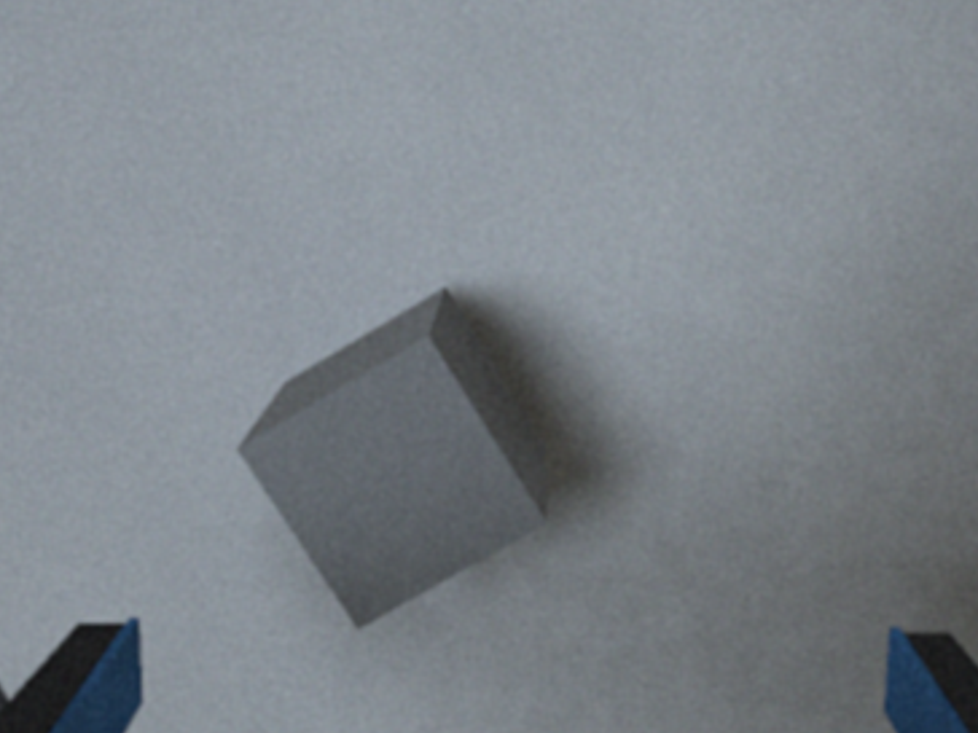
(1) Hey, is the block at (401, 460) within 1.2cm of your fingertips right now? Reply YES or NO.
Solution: NO
